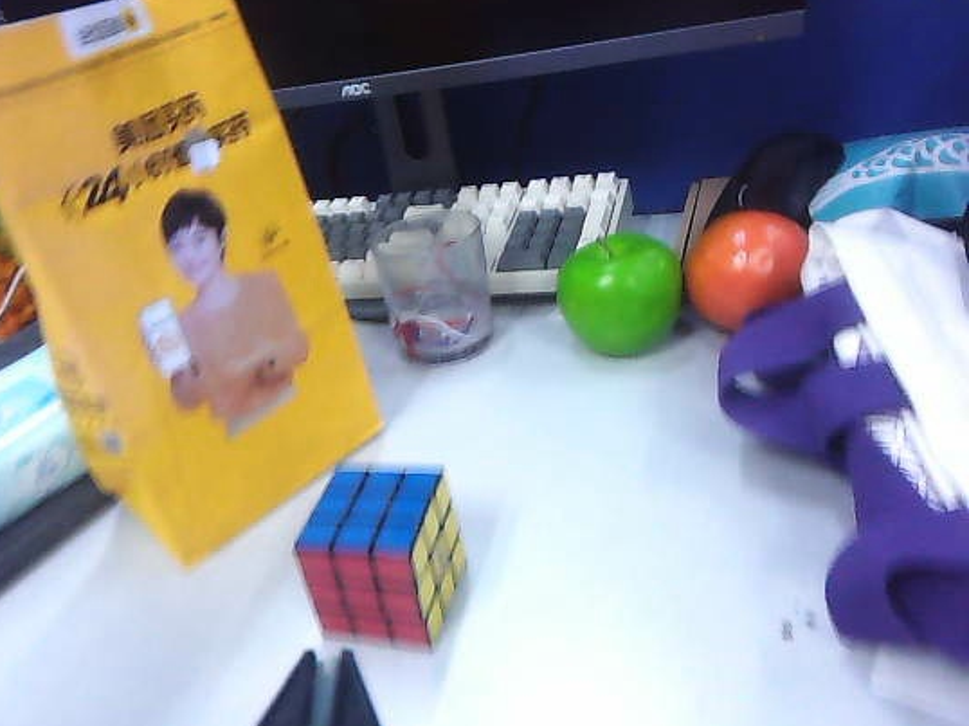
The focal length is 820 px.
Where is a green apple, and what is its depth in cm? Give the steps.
Position in the image: (618, 287)
Edges: (557, 294), (681, 294)
Apparent size = 681 - 557 = 124 px
True size ≈ 7.9 cm
Distance = focal length · true size / apparent size = 820 · 7.9 / 124 = 52.2 cm
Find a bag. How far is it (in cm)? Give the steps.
Position in the image: (123, 125)
Edges: (76, 10), (267, 510)
Apparent size = √((267 - 76)² + (510 - 10)²) = 535 px
True size ≈ 28.0 cm
Distance = focal length · true size / apparent size = 820 · 28.0 / 535 = 42.9 cm
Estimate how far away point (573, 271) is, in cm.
54.7
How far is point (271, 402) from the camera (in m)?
0.47
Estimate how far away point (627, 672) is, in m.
0.35
